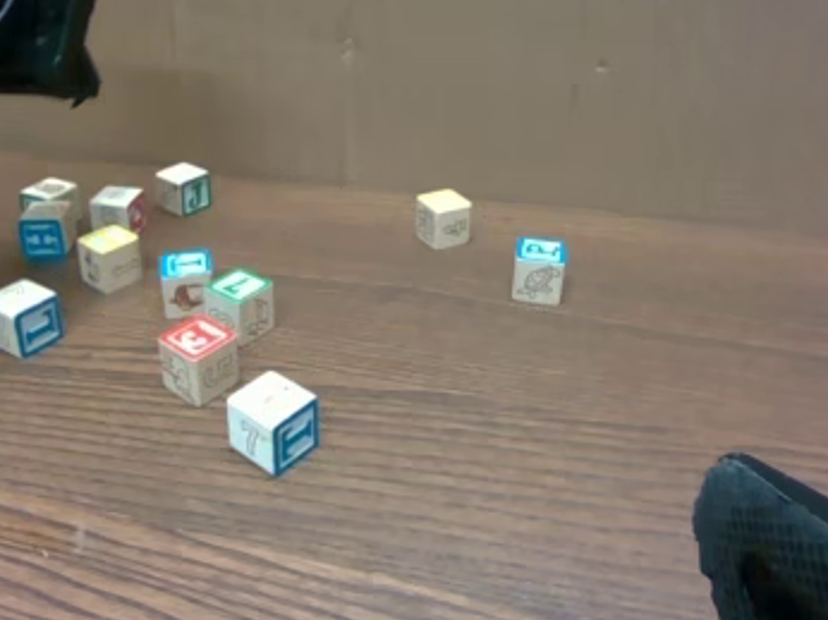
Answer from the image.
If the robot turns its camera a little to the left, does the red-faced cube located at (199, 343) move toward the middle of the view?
Yes.
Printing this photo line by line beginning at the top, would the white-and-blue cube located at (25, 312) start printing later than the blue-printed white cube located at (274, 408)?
No.
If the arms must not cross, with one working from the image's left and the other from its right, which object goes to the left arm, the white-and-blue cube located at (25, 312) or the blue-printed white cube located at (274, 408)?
The white-and-blue cube.
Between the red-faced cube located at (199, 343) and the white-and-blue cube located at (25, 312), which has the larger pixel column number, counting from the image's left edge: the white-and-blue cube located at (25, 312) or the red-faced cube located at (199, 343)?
The red-faced cube.
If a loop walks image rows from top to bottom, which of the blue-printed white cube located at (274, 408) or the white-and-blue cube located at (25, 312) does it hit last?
The blue-printed white cube.
